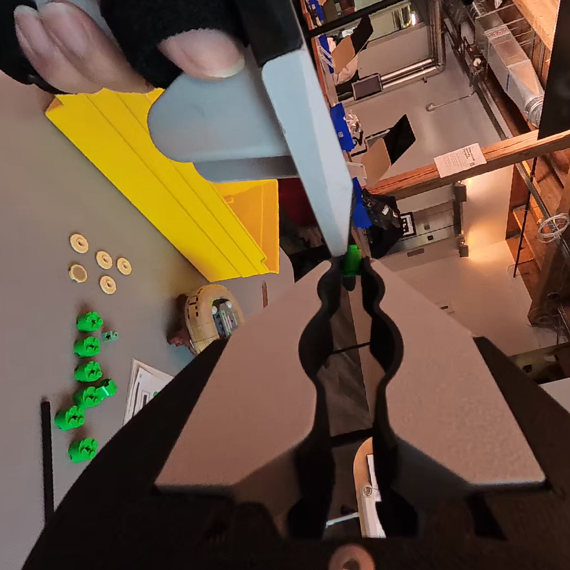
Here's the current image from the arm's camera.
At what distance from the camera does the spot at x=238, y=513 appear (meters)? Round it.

About 0.06 m

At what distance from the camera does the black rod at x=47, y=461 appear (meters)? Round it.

About 0.31 m

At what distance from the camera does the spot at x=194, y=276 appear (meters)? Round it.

About 0.56 m

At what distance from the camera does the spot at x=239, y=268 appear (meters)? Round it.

About 0.56 m

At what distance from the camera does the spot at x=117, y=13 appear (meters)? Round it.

About 0.13 m

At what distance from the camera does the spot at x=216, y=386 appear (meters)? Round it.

About 0.09 m

